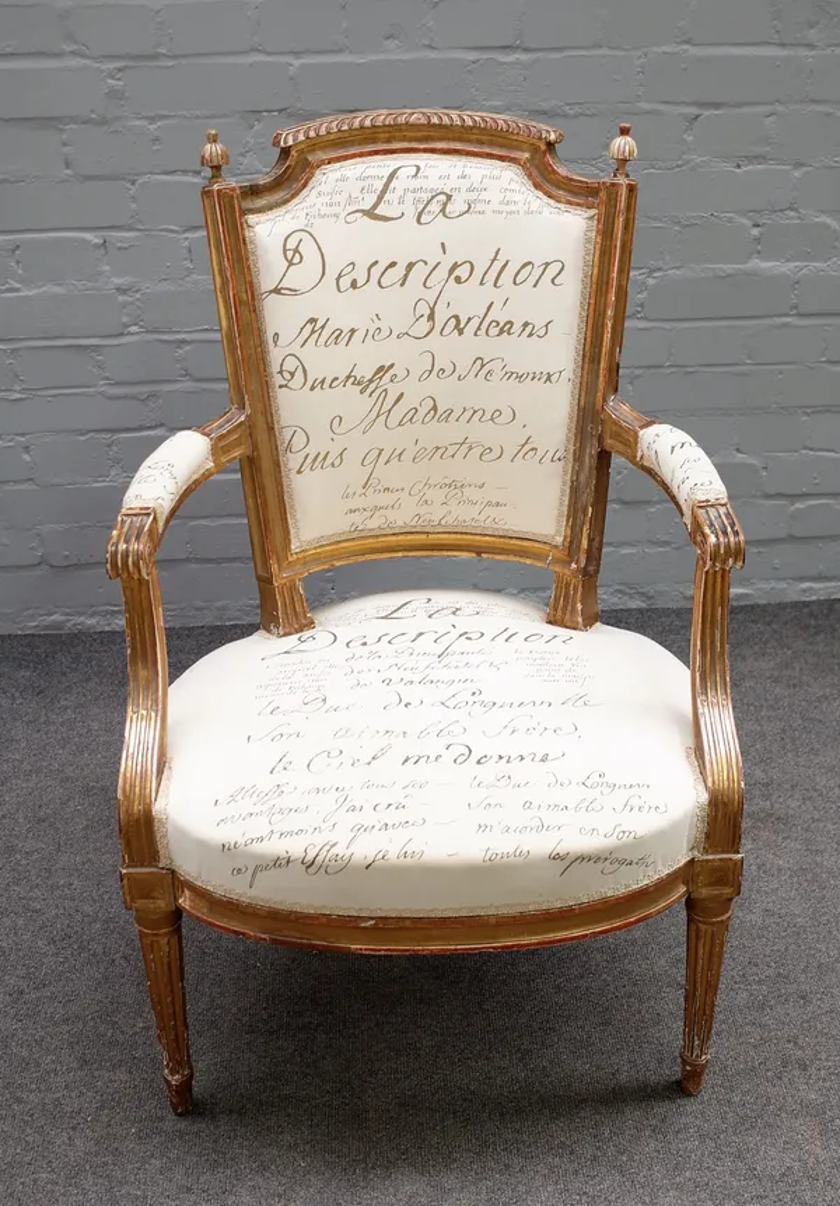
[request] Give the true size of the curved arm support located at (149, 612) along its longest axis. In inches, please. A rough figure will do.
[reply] Roughly 16 inches.
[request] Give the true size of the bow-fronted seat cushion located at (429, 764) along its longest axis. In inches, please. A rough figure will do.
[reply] Roughly 19 inches.
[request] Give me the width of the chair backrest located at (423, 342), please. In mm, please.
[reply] About 471 millimetres.
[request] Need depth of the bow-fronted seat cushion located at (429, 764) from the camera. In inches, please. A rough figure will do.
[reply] 72 inches, roughly.
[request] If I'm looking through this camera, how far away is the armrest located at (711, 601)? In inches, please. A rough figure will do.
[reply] It's 72 inches away.
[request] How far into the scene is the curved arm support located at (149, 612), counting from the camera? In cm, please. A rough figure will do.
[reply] I'd estimate 184 centimetres.
